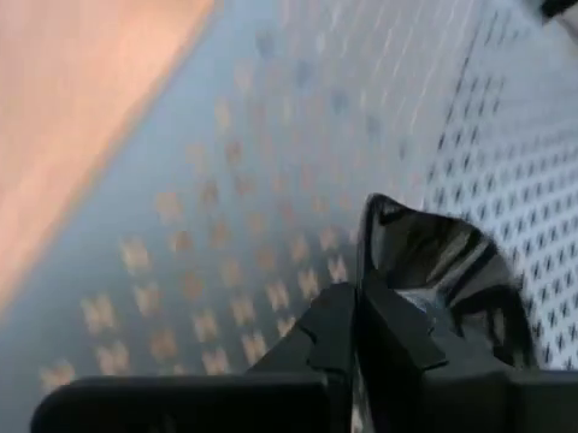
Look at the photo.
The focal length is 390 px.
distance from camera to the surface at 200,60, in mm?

It's 286 mm away.

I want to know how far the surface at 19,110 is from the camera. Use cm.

Estimated at 23.1 cm.

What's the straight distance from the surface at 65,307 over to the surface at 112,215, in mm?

Somewhere around 58 mm.

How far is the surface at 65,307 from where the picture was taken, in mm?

The camera is 225 mm from the surface at 65,307.

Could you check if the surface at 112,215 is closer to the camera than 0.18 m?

no

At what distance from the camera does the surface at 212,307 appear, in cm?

About 26.0 cm from the camera.

